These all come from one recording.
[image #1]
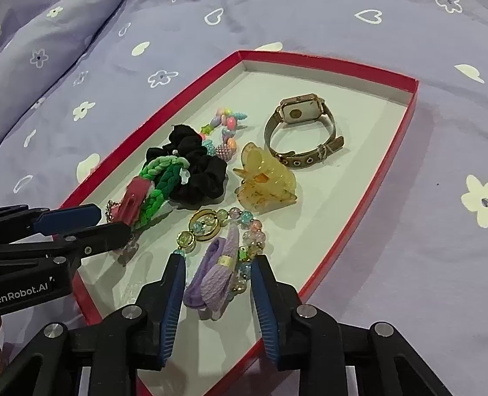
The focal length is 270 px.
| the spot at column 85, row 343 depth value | 62 mm |
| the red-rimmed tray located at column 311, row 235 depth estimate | 156 mm |
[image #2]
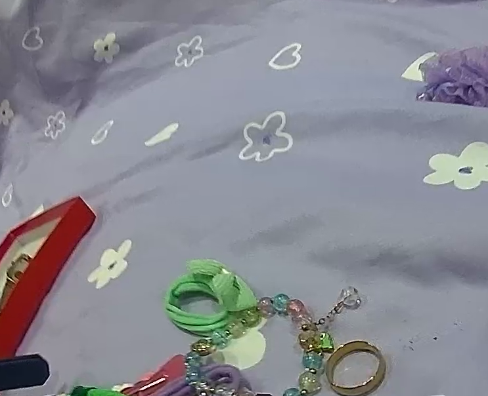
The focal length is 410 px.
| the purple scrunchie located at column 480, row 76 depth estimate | 210 mm |
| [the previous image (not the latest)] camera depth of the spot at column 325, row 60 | 224 mm |
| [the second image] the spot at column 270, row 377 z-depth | 154 mm |
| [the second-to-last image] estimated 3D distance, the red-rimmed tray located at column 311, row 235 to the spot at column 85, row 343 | 131 mm |
